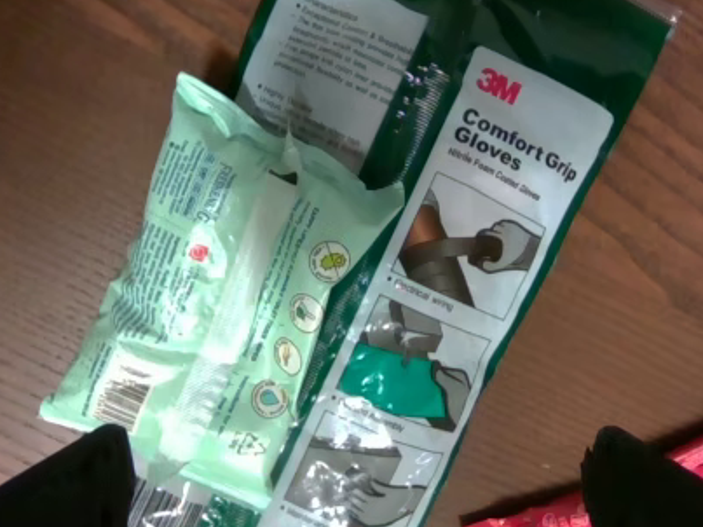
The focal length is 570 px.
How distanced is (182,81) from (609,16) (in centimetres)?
15.4

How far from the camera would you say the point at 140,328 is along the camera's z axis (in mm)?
181

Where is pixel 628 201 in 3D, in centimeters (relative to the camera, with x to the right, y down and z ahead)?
(11.1, -2.5, 22.4)

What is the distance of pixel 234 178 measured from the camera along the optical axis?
17.3 cm

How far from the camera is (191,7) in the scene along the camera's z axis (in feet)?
0.653

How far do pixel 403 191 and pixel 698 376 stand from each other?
15.6 cm

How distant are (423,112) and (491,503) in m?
0.163

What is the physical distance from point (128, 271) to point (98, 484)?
0.108 meters

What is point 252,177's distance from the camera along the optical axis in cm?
17.4

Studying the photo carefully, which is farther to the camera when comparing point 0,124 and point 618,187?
point 618,187

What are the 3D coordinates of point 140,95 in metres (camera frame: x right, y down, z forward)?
(-0.076, -0.060, 0.202)

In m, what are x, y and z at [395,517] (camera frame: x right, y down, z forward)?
(0.017, 0.097, 0.218)

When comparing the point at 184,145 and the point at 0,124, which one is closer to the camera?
the point at 184,145

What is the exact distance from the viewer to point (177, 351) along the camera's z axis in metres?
0.183

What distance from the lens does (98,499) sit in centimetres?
8.6

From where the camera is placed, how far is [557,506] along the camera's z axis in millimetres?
233

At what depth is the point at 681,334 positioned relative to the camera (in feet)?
0.771

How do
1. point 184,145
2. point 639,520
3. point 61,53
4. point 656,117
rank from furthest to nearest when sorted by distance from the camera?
point 656,117 → point 61,53 → point 184,145 → point 639,520

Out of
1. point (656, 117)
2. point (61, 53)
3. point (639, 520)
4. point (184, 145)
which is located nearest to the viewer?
point (639, 520)

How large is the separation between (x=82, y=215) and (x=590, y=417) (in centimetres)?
21.7

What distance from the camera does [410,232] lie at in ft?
0.657

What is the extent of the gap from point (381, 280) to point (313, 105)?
0.065 meters

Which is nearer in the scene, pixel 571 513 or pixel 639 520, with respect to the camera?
pixel 639 520
